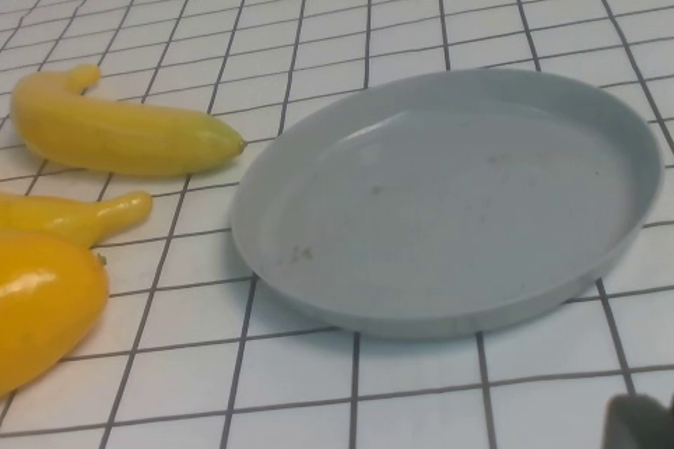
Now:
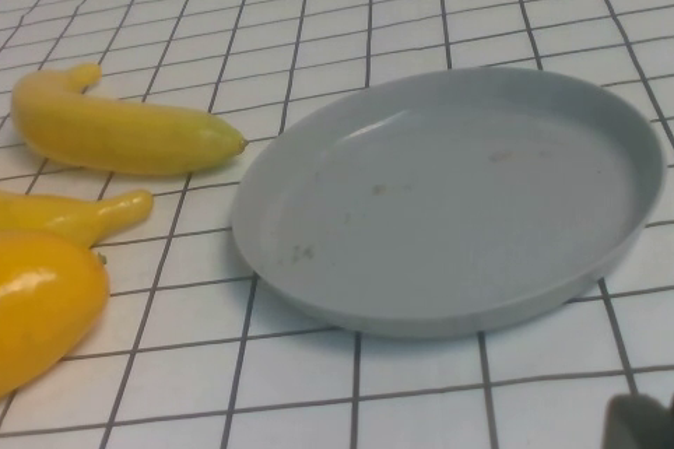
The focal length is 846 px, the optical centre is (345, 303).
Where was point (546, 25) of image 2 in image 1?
[544, 27]
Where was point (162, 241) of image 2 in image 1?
[162, 242]
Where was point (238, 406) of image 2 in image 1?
[237, 406]
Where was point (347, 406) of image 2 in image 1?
[346, 406]
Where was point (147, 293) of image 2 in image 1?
[147, 293]
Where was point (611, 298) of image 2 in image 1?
[609, 298]
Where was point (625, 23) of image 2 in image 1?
[623, 24]
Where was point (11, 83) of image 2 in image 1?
[11, 84]
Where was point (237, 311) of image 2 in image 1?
[236, 311]
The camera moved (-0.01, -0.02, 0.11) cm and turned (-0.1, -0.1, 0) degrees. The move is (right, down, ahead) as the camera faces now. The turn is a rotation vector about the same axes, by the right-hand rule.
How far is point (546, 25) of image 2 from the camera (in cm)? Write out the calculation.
In image 1: (544, 27)
Lens distortion: small
Without the rotation = (544, 27) rotated by (0.1, 0.1, 0) degrees = (546, 25)
Parallax in x = 546 - 546 = 0 px, too small to triangulate
Depth by eye ≈ 50.5 cm
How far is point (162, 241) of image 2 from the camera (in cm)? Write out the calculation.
In image 1: (162, 242)
Lens distortion: small
Without the rotation = (162, 242) rotated by (0.1, 0.1, 0) degrees = (164, 241)
Parallax in x = 164 - 162 = 2 px, too small to triangulate
Depth by eye ≈ 41.8 cm
